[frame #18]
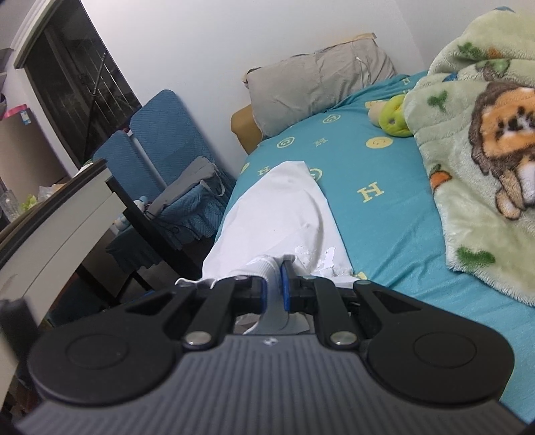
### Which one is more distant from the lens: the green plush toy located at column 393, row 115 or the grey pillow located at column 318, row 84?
The grey pillow.

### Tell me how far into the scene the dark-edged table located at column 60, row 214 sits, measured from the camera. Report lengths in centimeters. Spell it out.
Fifty centimetres.

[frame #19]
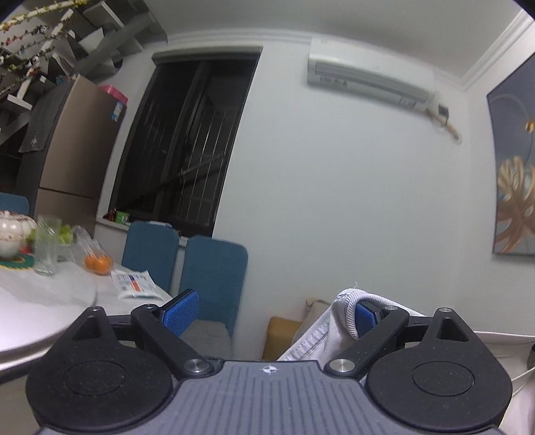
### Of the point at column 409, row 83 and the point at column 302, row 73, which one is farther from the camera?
The point at column 302, row 73.

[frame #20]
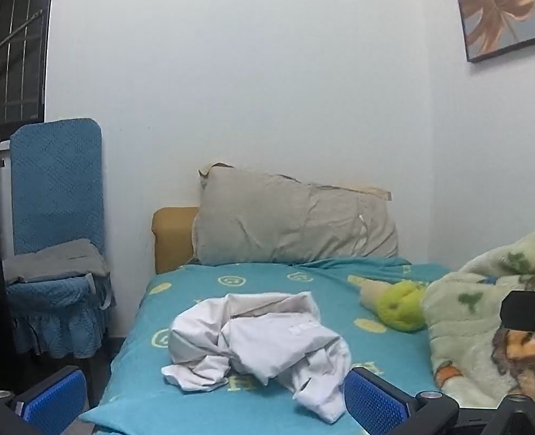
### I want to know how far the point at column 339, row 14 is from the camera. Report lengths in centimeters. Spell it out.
One hundred forty-eight centimetres.

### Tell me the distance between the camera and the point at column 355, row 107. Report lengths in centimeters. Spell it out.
One hundred fifty-two centimetres.

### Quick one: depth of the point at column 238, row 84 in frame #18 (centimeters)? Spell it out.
One hundred seventeen centimetres.

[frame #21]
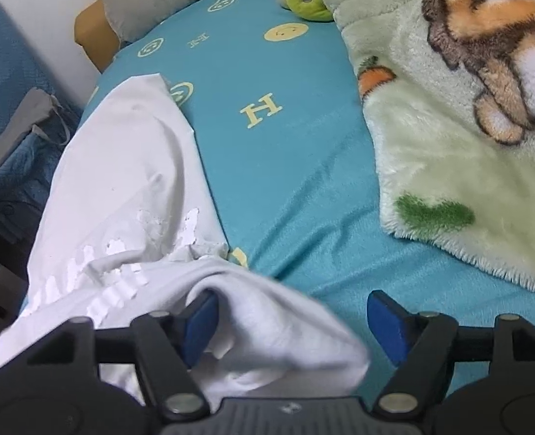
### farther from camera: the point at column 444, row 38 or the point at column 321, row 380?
The point at column 444, row 38.

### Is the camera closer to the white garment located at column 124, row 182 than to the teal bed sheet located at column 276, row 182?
No.

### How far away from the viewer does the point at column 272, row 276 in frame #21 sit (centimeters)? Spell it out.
Twenty-five centimetres.

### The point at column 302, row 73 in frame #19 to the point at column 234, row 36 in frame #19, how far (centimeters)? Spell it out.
Sixty-three centimetres.

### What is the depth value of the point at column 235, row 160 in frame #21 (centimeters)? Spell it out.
Thirty-five centimetres.

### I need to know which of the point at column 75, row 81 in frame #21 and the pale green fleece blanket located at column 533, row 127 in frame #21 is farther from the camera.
The point at column 75, row 81 in frame #21.

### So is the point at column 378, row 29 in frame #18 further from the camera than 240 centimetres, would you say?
No.

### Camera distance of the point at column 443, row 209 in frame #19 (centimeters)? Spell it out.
One hundred twenty-two centimetres.

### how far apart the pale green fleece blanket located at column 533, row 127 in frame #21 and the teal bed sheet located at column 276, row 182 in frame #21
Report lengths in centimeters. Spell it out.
Twenty centimetres.

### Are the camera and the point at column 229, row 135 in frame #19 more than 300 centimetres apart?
No.

